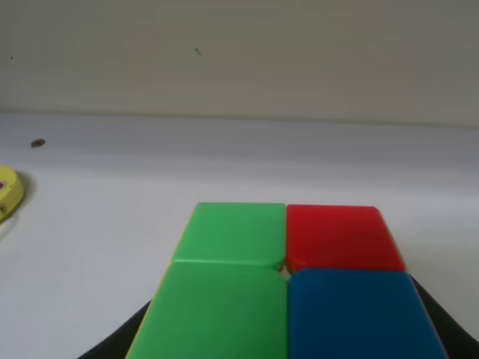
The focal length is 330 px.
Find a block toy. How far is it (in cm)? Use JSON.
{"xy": [219, 317], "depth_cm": 6.0}
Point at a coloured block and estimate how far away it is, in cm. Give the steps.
Pixel: (358, 317)
Endpoints: (288, 314), (425, 314)
Size in the image = 425 - 288 = 137 px
Actual size ≈ 2.5 cm
Depth = focal length · actual size / size in the image = 330 · 2.5 / 137 = 6.0 cm
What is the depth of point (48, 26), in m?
0.191
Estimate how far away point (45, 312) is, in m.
0.125
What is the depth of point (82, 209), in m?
0.167
